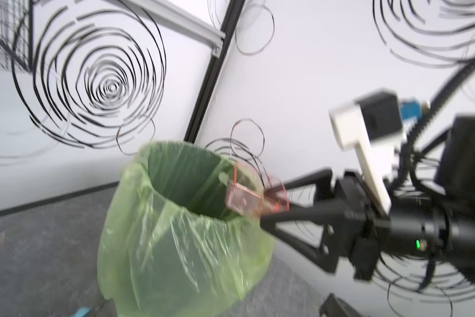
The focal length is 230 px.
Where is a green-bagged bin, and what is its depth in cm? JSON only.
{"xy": [184, 255], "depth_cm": 24.3}
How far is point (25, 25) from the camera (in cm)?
34.3
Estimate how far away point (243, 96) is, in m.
0.69
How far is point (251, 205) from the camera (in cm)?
25.2
